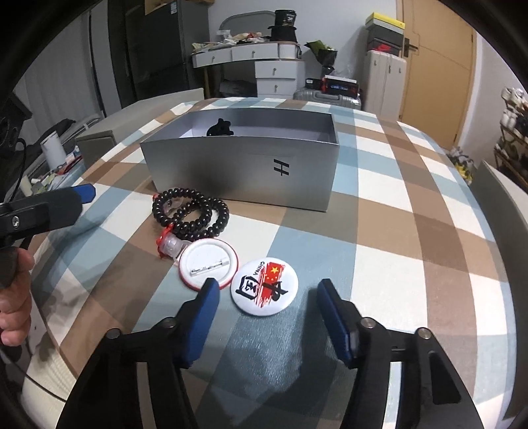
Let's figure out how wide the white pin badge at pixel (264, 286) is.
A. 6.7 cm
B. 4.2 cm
B. 4.2 cm
